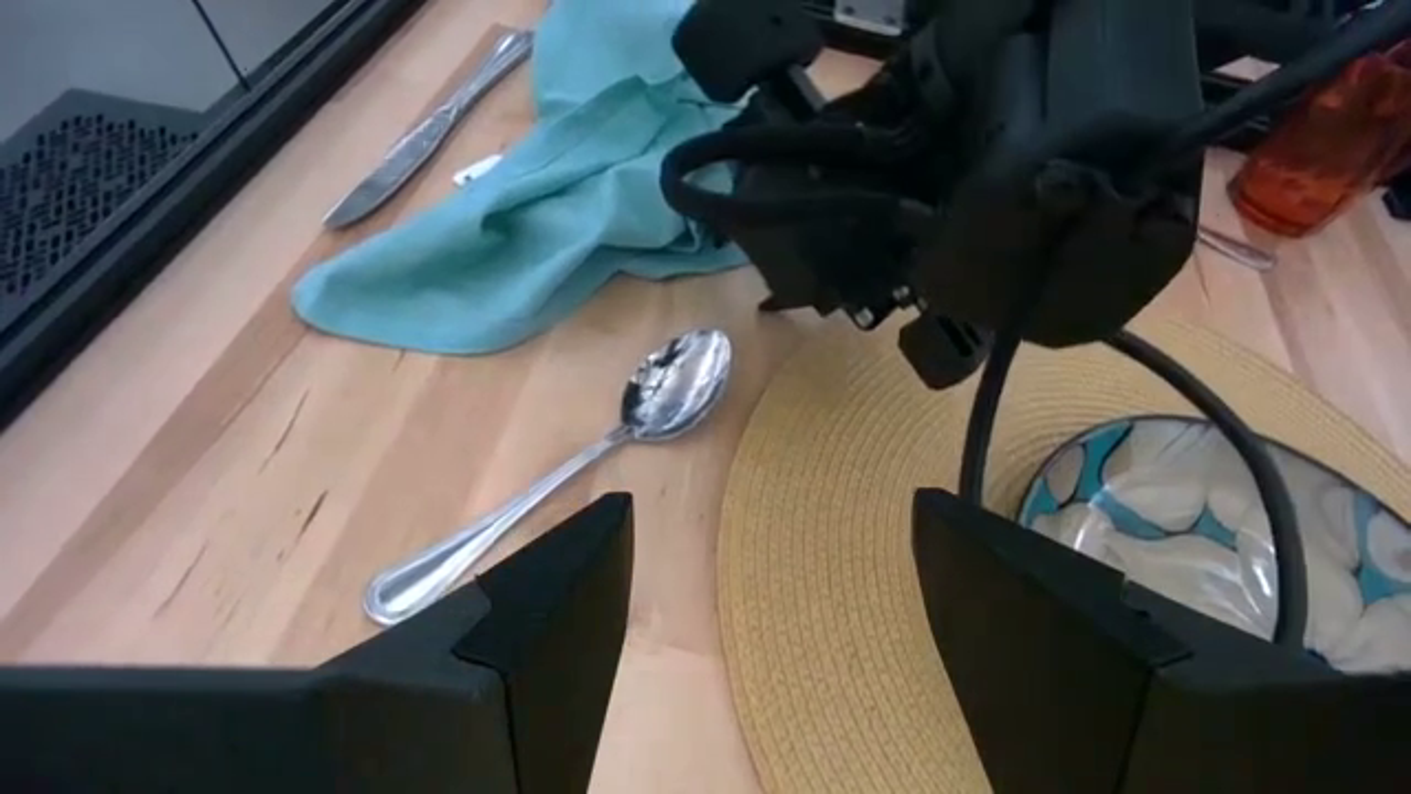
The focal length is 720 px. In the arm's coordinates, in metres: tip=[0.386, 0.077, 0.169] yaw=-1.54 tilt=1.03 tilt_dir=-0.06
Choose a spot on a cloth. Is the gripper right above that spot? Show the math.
Cloth: at (488, 267)
Spot straight below the gripper: (671, 770)
Offset right in the image ≈ -0.099 m
Offset up in the image ≈ 0.215 m
Image right, in the arm's axes = (cos(yaw), sin(yaw)) = (cos(-1.54), sin(-1.54)) = (0.031, -1.000)
Image up, in the arm's axes = (-sin(yaw), cos(yaw)) = (1.000, 0.031)
Move = offset right · image right + offset up · image up = -0.099 · (0.031, -1.000) + 0.215 · (1.000, 0.031) = (0.212, 0.106) m
New position = tip + move = (0.386, 0.077) + (0.212, 0.106) = (0.598, 0.183) m
Distance to move = √(0.212² + 0.106²) = 0.237 m
Lined up (within 0.02 m)? 0.237 ≥ 0.02, so no
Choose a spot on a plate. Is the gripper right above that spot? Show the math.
Plate: at (1143, 495)
Spot straight below the gripper: (671, 770)
Offset right in the image ≈ 0.207 m
Offset up in the image ≈ 0.113 m
Image right, in the arm's axes = (cos(yaw), sin(yaw)) = (cos(-1.54), sin(-1.54)) = (0.031, -1.000)
Image up, in the arm's axes = (-sin(yaw), cos(yaw)) = (1.000, 0.031)
Move = offset right · image right + offset up · image up = 0.207 · (0.031, -1.000) + 0.113 · (1.000, 0.031) = (0.119, -0.203) m
New position = tip + move = (0.386, 0.077) + (0.119, -0.203) = (0.505, -0.126) m
Distance to move = √(0.119² + (-0.203)²) = 0.235 m
Lined up (within 0.02 m)? 0.235 ≥ 0.02, so no
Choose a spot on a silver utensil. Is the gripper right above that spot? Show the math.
Silver utensil: at (673, 393)
Spot straight below the gripper: (671, 770)
Offset right in the image ≈ -0.007 m
Offset up in the image ≈ 0.143 m
Image right, in the arm's axes = (cos(yaw), sin(yaw)) = (cos(-1.54), sin(-1.54)) = (0.031, -1.000)
Image up, in the arm's axes = (-sin(yaw), cos(yaw)) = (1.000, 0.031)
Move = offset right · image right + offset up · image up = -0.007 · (0.031, -1.000) + 0.143 · (1.000, 0.031) = (0.143, 0.011) m
New position = tip + move = (0.386, 0.077) + (0.143, 0.011) = (0.529, 0.088) m
Distance to move = √(0.143² + 0.011²) = 0.143 m
Lined up (within 0.02 m)? 0.143 ≥ 0.02, so no
